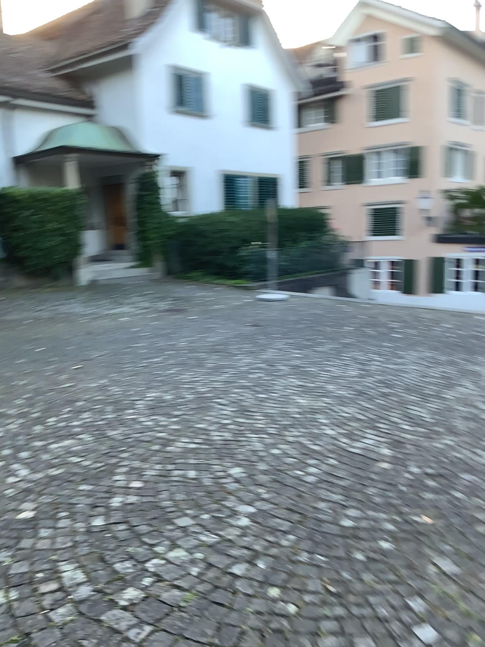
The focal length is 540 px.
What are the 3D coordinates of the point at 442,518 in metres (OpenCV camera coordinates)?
(0.99, 1.00, 2.65)

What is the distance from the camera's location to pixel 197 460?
331 centimetres

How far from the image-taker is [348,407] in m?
4.48

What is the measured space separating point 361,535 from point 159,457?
53.9 inches

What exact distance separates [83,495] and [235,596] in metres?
1.13

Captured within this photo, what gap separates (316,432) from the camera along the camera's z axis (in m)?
3.87

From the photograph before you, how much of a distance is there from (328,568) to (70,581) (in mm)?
1032

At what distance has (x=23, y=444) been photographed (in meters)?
3.46

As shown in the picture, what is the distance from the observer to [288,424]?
4016 mm

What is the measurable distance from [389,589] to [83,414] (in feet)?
8.90

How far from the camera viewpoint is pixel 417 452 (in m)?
3.52

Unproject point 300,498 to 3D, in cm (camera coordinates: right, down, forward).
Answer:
(31, 96, 285)

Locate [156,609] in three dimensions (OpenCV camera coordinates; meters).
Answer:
(-0.31, 1.06, 1.93)

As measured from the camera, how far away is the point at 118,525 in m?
2.50

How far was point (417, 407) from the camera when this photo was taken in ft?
14.7

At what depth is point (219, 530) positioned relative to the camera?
248cm
